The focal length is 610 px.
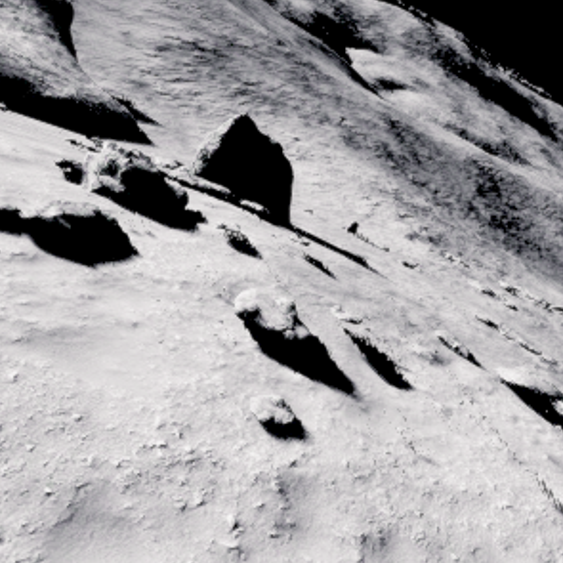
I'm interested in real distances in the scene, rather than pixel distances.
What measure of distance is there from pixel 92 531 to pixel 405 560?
316 cm

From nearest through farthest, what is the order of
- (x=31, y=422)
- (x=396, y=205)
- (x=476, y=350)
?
(x=31, y=422) → (x=476, y=350) → (x=396, y=205)

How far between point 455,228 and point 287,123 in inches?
681

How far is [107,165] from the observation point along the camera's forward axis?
11863 millimetres

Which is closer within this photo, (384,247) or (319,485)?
(319,485)

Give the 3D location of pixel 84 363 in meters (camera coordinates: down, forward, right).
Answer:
(0.94, 7.14, -2.34)

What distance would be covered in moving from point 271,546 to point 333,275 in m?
7.78

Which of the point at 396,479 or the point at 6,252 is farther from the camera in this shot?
the point at 6,252

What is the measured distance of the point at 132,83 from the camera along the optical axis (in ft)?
146

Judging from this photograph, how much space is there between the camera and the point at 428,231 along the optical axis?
144 feet

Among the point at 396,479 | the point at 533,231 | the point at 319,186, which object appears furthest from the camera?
the point at 533,231

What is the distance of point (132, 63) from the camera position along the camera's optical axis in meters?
48.7

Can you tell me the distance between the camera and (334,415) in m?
8.10

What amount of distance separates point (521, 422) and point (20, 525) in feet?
25.5

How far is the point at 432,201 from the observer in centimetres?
6102

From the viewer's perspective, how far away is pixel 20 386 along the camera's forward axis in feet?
21.0

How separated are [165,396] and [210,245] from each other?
481cm

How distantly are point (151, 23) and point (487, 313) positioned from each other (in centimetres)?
5020

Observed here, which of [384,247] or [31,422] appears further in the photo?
[384,247]

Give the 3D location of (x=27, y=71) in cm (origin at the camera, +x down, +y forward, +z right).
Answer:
(-918, 2483, -1107)

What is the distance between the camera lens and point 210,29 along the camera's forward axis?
69.5 m

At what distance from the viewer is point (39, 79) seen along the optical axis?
82.0 feet

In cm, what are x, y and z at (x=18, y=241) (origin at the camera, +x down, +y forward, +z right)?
(-64, 902, -407)
